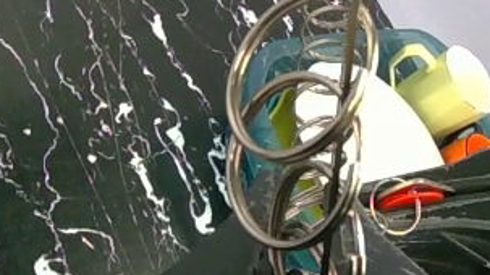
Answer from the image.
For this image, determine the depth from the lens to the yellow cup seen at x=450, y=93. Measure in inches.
25.9 in

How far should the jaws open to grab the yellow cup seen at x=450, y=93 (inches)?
3.7 in

